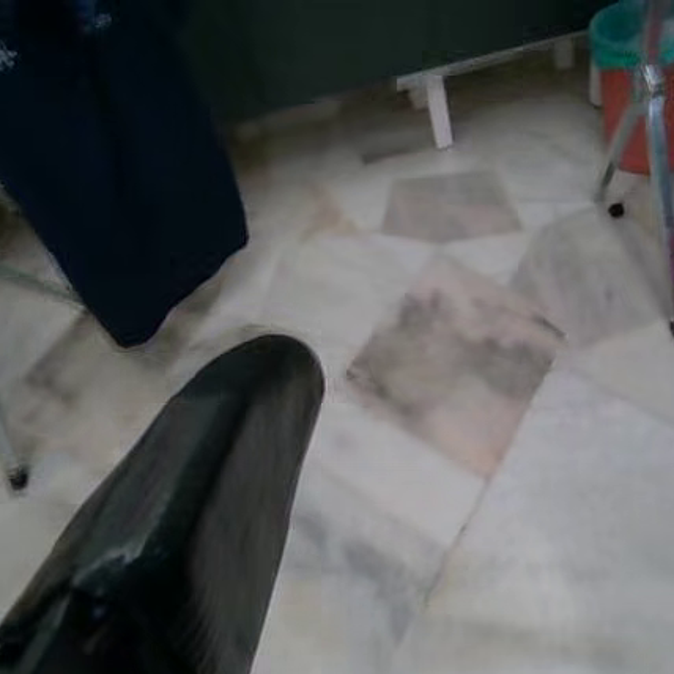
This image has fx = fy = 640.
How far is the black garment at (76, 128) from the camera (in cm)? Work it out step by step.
Real size ≈ 30.7 cm
Edge pixels: (11, 192), (173, 35)
Size in the image = √((173 − 11)² + (192 − 35)²) = 226 px
Depth = focal length × real size / size in the image = 640 × 30.7 / 226 = 86.9 cm
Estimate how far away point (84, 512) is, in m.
0.06
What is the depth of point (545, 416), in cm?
91.3
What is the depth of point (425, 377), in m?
1.00
